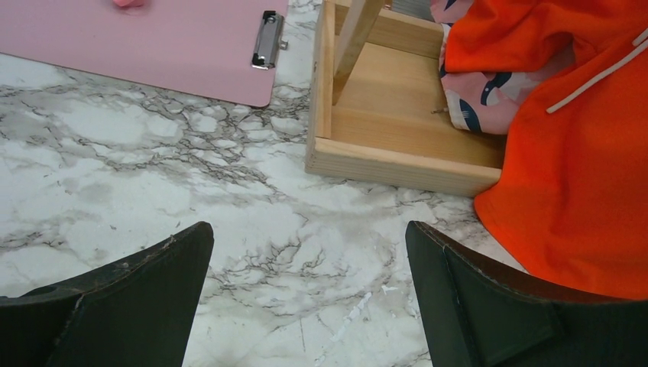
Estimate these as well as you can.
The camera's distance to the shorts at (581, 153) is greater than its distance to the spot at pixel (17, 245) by 8.6 centimetres.
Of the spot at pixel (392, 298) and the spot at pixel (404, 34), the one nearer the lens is the spot at pixel (392, 298).
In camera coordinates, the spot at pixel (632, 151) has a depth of 32.3 centimetres.
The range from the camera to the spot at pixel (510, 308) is 6.8 centimetres.
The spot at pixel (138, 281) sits 8.7 centimetres from the camera.
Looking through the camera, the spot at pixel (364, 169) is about 36.0 centimetres away.
